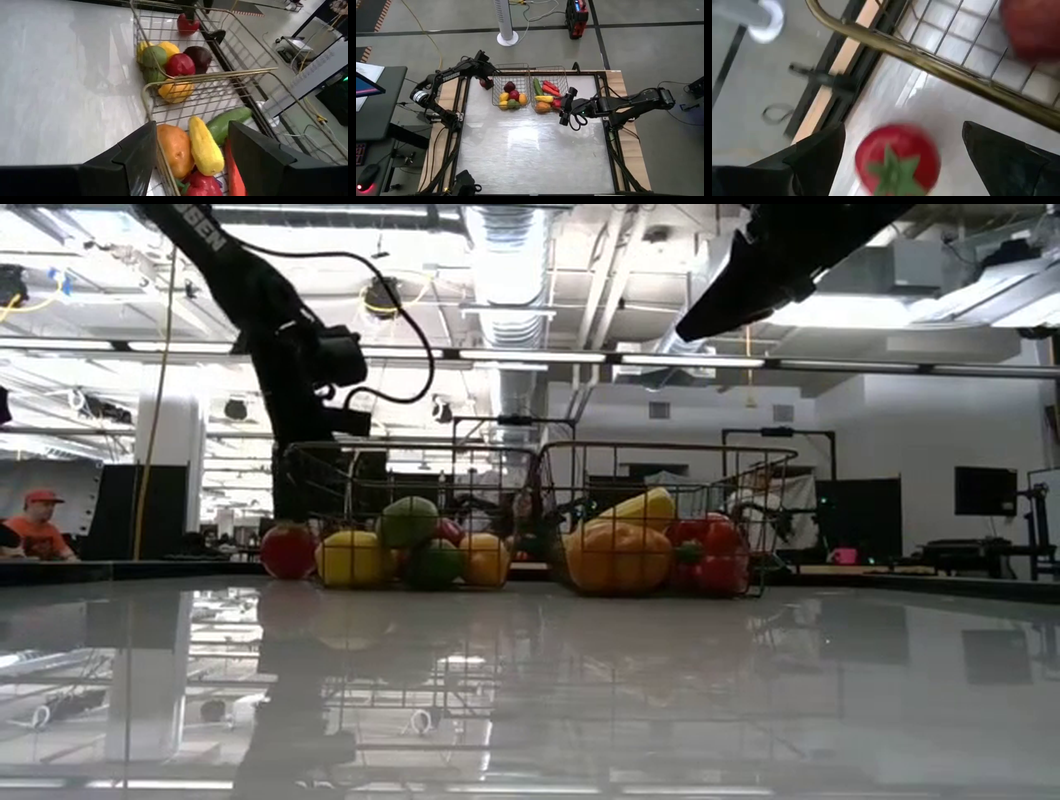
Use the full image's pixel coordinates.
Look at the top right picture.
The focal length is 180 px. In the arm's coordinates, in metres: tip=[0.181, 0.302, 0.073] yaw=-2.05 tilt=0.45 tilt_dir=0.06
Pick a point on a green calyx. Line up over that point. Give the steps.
Green calyx: pixel (897, 161)
Spot straight below the gripper: (915, 120)
Error right in the picture ≈ -0.009 m
Error up in the picture ≈ -0.025 m
Picture right, in the arm's axes = (cos(yaw), sin(yaw)) = (cos(-2.05), sin(-2.05)) = (-0.461, -0.887)
Picture up, in the arm's axes = (-sin(yaw), cos(yaw)) = (0.887, -0.461)
Move = error right × picture right + error up × picture up = -0.009 × (-0.461, -0.887) + (-0.025) × (0.887, -0.461) = (-0.018, 0.020) m
Goal = tip + move = (0.181, 0.302) + (-0.018, 0.020) = (0.163, 0.322) m
Distance to move = √((-0.018)² + 0.020²) = 0.027 m
Already lined up (within 0.02 m)? 0.027 ≥ 0.02, so no
